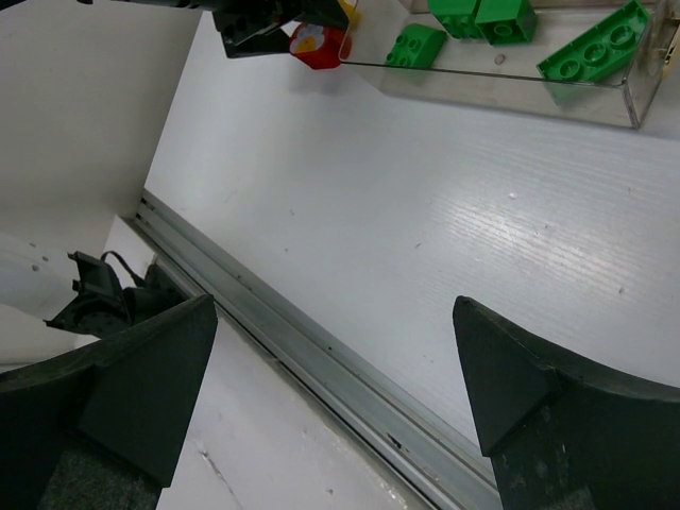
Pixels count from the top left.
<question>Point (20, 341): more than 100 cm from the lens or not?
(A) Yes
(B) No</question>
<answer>B</answer>
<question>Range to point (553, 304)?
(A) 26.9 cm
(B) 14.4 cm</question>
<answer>A</answer>
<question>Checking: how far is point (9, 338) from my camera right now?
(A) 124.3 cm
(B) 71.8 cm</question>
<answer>B</answer>
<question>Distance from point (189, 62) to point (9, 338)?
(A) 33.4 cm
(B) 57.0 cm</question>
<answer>B</answer>
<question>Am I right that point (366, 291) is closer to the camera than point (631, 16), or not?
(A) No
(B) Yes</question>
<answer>A</answer>
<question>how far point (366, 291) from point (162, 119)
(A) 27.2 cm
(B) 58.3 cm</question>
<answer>B</answer>
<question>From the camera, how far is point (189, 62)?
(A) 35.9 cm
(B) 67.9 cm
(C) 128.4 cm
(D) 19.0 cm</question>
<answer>B</answer>
